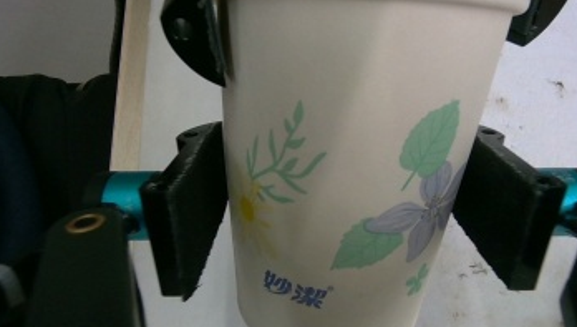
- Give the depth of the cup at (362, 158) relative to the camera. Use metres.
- 0.070 m
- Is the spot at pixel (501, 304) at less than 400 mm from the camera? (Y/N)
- Y
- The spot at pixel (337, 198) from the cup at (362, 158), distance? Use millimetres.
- 10 mm
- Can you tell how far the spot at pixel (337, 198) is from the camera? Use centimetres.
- 7.4 cm
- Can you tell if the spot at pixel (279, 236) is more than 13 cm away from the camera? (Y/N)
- N
